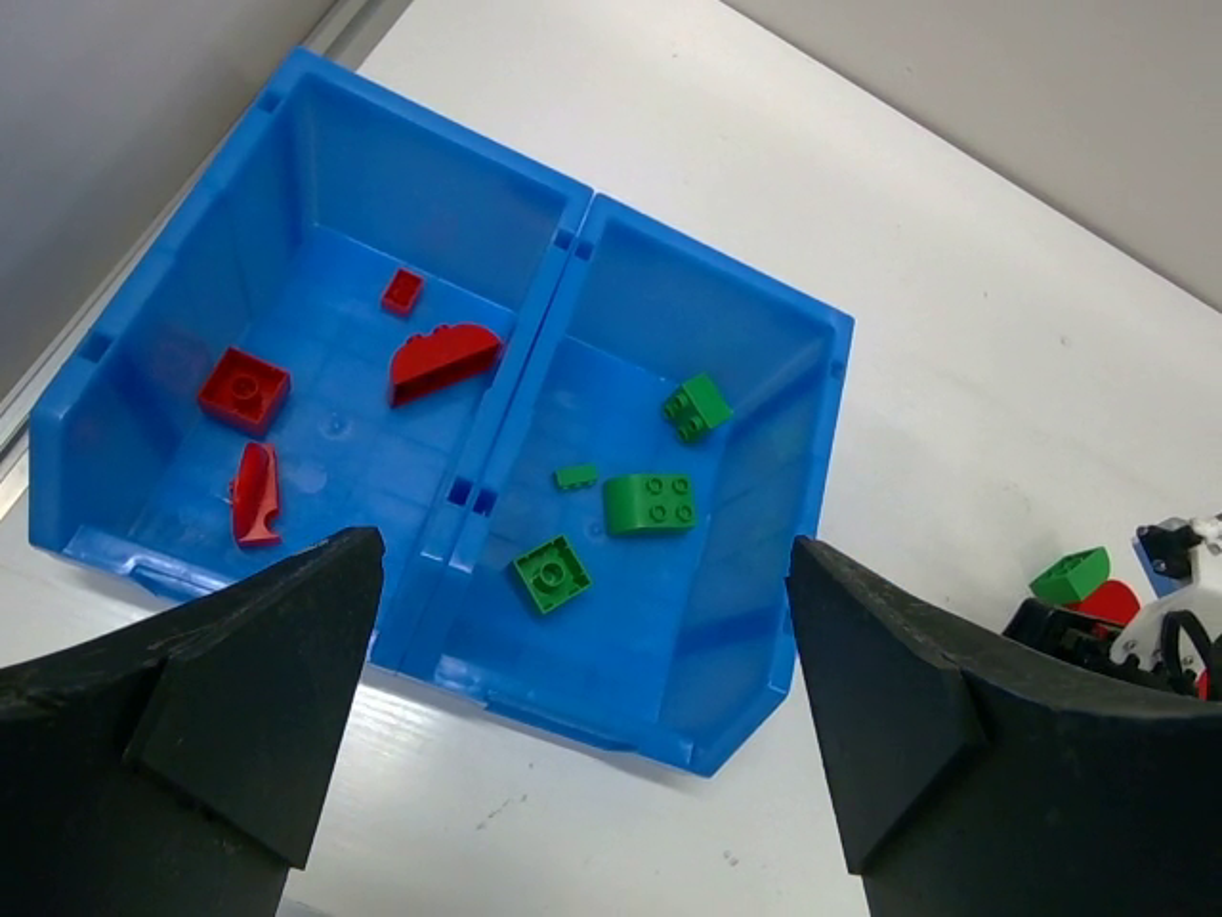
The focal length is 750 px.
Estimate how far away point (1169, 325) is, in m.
0.68
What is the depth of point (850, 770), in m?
0.11
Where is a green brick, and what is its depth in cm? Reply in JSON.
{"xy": [697, 409], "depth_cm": 43.7}
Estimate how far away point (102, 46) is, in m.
0.35
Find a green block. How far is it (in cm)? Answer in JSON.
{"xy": [638, 501], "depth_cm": 41.7}
